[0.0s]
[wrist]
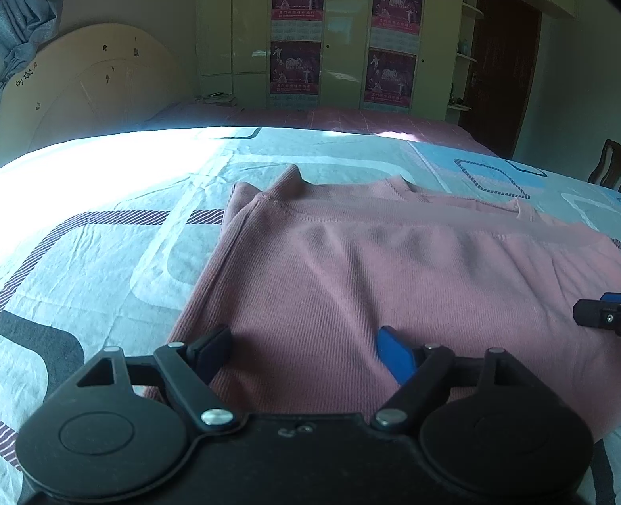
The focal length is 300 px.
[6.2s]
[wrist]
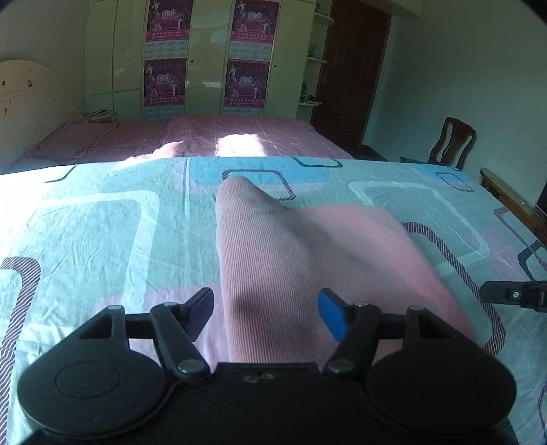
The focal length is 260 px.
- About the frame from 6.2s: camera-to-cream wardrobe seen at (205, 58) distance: 182 cm
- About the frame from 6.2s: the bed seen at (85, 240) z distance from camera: 25 cm
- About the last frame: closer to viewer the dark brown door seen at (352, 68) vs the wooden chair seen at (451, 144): the wooden chair
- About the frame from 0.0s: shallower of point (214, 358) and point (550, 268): point (214, 358)
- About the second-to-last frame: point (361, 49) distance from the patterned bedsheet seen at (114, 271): 236 cm
